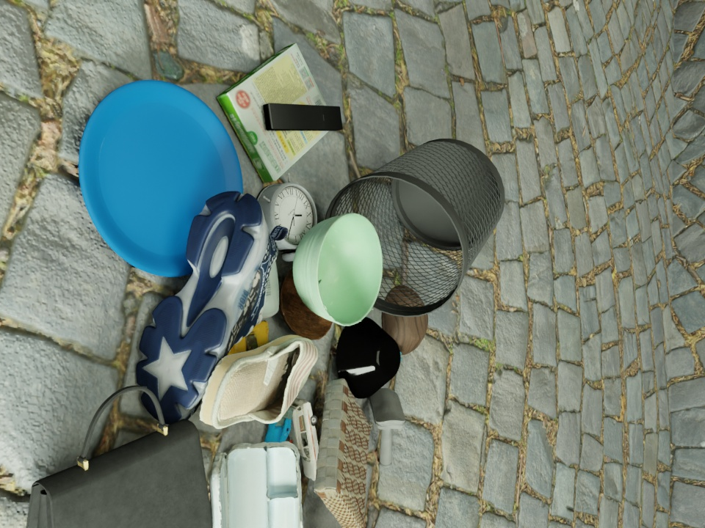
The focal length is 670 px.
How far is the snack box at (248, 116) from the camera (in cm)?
93.3
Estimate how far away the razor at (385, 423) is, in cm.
105.2
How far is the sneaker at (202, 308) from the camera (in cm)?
78.4
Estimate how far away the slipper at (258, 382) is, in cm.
80.8
